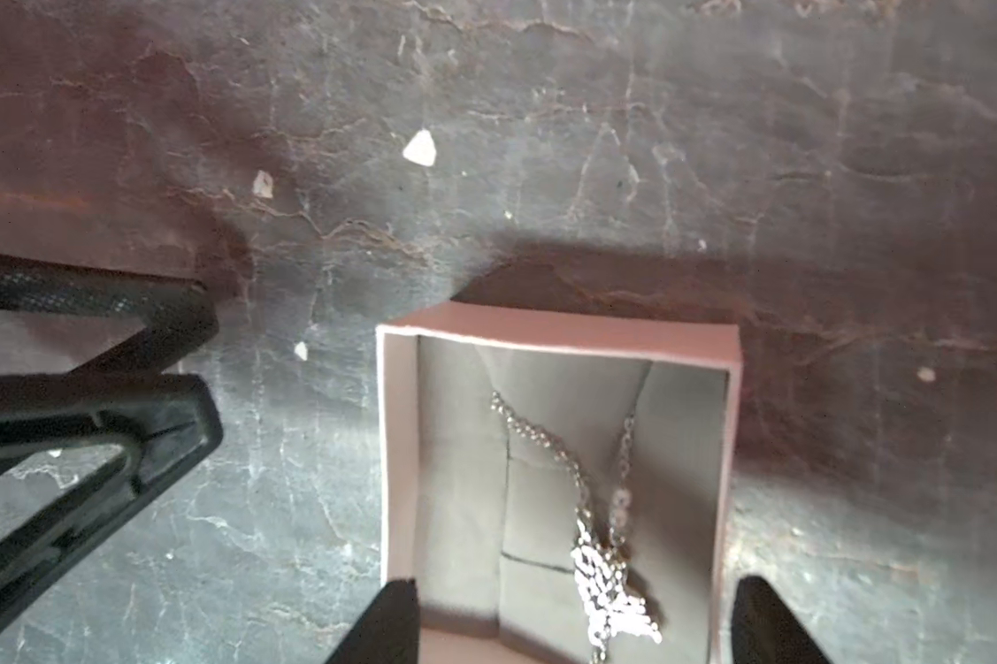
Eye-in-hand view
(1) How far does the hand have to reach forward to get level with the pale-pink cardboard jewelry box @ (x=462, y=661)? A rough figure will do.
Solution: 2 cm
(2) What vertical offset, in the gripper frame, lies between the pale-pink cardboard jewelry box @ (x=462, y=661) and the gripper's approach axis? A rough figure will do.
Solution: down: 4 cm
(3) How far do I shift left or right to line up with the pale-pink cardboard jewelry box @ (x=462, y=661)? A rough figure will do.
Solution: left: 2 cm
